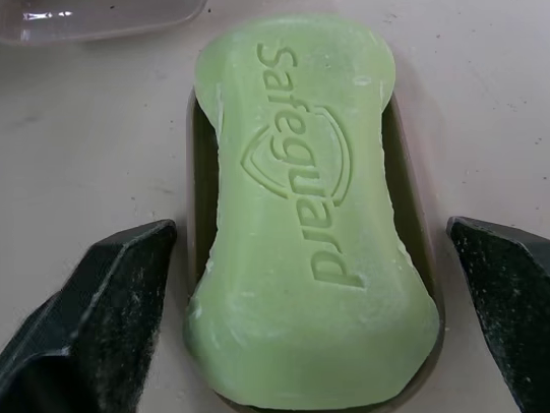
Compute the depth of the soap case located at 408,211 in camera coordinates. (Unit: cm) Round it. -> approximately 10 centimetres
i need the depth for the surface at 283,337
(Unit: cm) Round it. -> approximately 7 centimetres
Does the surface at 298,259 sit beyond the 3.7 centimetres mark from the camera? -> yes
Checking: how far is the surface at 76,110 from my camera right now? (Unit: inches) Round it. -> approximately 5 inches
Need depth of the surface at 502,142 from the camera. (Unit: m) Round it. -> approximately 0.11 metres
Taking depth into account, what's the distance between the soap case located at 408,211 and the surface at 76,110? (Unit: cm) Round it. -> approximately 10 centimetres
